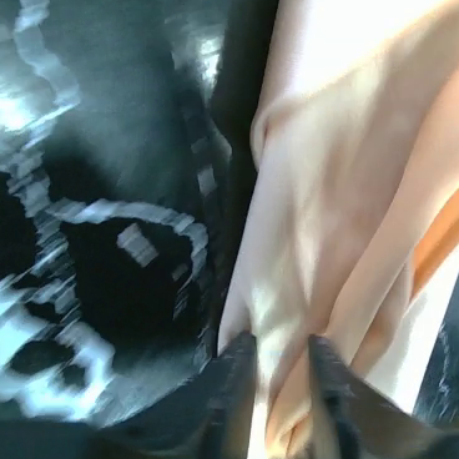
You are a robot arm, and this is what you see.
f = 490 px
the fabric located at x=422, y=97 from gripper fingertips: 8.9 cm
